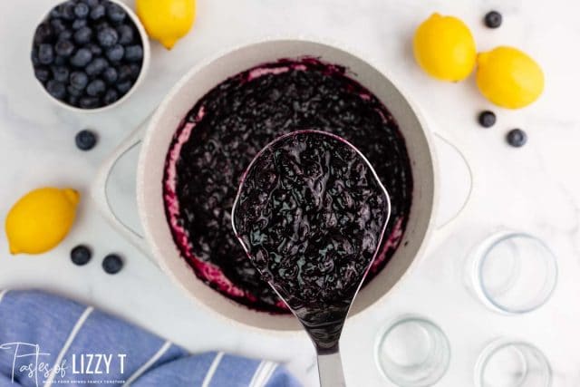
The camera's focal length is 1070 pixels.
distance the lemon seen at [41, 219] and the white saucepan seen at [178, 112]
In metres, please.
around 0.154m
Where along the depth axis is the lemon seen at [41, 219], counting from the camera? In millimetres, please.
around 922mm
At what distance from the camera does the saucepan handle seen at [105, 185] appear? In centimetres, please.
around 90.8cm
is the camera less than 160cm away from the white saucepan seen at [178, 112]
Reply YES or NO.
YES
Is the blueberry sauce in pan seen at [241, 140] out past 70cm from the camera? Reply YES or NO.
YES
